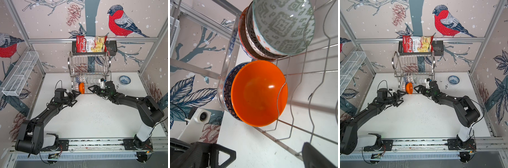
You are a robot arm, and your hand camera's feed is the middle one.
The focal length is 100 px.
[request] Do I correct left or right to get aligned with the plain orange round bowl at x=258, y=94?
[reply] Right.
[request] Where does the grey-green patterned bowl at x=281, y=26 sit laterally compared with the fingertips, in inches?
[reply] 2.6 inches right.
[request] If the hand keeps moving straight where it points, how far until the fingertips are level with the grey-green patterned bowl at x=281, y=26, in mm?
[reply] Roughly 186 millimeters.
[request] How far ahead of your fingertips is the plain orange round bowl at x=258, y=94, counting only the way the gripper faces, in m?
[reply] Roughly 0.121 meters.
